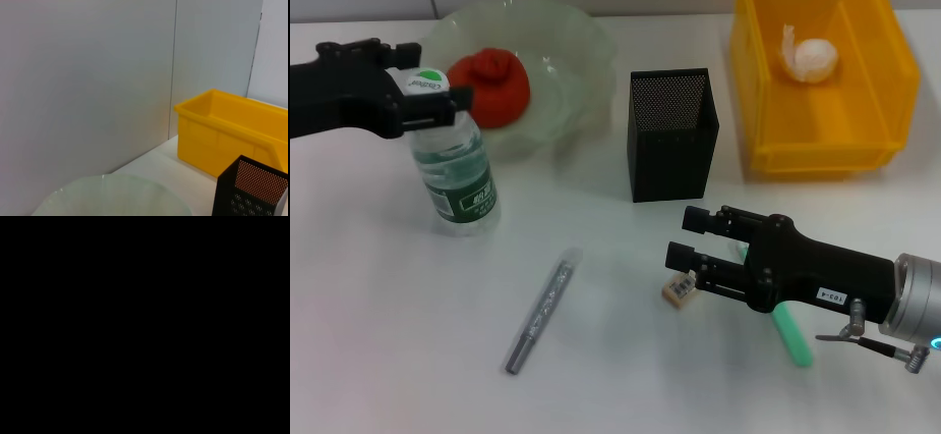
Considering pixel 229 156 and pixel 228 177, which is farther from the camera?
pixel 229 156

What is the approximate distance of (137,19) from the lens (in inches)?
18.22

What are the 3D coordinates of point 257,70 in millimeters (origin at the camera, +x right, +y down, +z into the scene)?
(363, -121, 861)

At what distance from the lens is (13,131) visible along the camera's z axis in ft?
1.20

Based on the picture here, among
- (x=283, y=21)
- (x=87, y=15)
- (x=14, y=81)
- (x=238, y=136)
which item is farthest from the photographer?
(x=283, y=21)

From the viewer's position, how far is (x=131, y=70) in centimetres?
48.6

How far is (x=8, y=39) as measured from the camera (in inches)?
12.90

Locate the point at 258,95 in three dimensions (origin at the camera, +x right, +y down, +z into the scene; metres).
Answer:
(0.373, -0.044, 0.879)

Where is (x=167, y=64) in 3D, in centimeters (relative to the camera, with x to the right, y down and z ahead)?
(5.3, -9.0, 55.3)

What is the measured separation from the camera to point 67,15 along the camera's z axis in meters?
0.37

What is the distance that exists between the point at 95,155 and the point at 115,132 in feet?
0.18

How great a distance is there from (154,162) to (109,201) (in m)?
0.15

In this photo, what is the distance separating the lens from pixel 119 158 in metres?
0.54

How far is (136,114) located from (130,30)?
6.25 inches

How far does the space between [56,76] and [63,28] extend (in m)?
0.07

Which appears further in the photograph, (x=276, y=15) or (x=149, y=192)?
(x=276, y=15)

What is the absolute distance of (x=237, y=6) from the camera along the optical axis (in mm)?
695

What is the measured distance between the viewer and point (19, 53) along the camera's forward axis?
342 mm

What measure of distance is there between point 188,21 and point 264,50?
387mm

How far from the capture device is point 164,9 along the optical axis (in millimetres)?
502

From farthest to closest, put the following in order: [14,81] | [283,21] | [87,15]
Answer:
[283,21] → [87,15] → [14,81]

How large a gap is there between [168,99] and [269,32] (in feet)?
1.43

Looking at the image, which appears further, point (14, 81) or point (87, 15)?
point (87, 15)
